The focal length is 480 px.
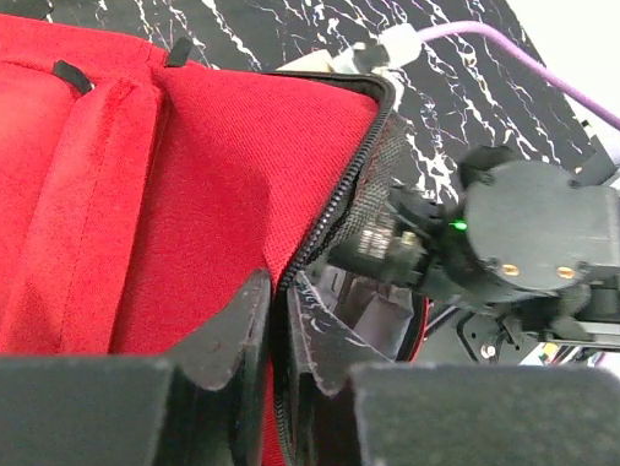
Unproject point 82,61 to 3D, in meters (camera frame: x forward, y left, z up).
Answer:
(0.337, 0.167, 0.126)

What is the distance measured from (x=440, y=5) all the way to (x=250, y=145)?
1.714 ft

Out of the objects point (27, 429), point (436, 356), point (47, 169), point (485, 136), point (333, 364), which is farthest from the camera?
point (485, 136)

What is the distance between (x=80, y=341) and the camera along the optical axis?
0.266m

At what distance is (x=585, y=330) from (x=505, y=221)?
10.7 cm

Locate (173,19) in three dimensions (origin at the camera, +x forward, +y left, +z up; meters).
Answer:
(0.441, 0.130, 0.204)

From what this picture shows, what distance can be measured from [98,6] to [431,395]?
0.480m

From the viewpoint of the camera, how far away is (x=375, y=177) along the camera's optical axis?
0.512 ft

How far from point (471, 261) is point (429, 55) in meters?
0.416

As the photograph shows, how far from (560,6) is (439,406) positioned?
748mm

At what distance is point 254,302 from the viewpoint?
0.365 feet

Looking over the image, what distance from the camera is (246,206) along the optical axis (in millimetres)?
158

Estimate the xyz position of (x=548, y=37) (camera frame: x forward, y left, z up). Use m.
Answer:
(0.643, -0.318, 0.261)

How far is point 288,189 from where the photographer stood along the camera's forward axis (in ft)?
0.470

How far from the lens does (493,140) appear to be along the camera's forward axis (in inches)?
22.40

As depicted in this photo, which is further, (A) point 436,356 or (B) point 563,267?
(A) point 436,356

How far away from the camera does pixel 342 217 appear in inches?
5.65

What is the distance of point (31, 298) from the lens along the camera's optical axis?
0.276 m

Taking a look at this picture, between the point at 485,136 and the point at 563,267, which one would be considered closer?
the point at 563,267

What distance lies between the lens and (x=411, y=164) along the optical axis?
20.28 inches

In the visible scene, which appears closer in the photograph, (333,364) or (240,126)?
(333,364)

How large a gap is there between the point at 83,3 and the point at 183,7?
89 millimetres

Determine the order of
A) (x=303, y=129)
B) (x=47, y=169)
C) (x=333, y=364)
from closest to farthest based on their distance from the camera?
(x=333, y=364) → (x=303, y=129) → (x=47, y=169)
